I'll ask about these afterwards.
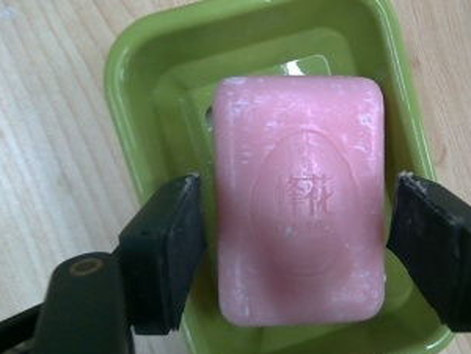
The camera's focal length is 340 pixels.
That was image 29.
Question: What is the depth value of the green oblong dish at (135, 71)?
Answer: Depth: 10.1cm.

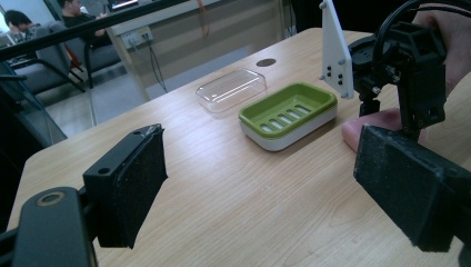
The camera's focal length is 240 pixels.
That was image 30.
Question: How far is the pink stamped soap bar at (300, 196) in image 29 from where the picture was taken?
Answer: 8.2cm from the camera.

